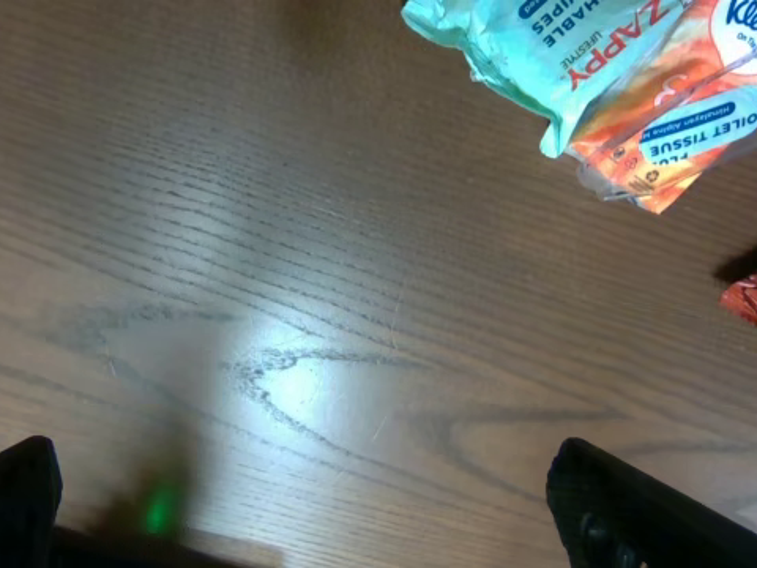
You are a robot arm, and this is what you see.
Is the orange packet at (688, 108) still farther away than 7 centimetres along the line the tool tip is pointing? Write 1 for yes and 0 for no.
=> 1
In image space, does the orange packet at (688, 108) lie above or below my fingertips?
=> above
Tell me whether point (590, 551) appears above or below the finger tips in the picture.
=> below
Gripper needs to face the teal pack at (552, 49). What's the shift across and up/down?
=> right: 8.5 centimetres / up: 6.8 centimetres
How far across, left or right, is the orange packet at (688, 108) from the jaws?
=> right: 14.0 centimetres
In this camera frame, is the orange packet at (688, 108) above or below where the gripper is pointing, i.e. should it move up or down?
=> up
